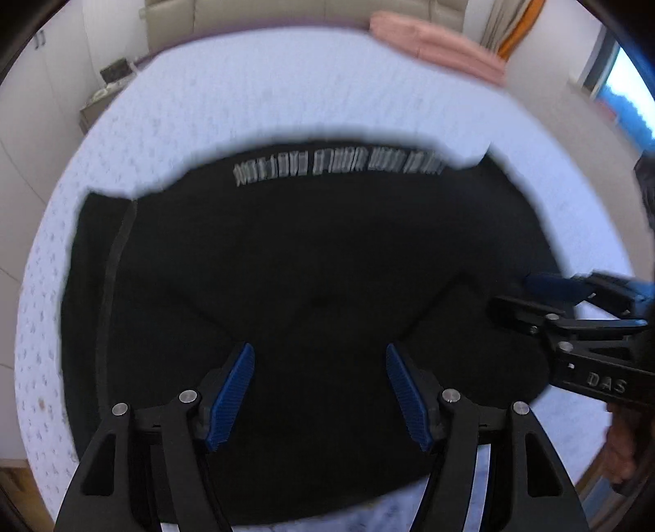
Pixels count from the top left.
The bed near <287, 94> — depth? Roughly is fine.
approximately 0.44m
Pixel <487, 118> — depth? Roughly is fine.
approximately 0.57m
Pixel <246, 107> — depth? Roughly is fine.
approximately 0.41m
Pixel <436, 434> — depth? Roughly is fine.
approximately 0.06m
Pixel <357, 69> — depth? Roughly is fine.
approximately 0.57m
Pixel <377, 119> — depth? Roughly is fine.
approximately 0.43m
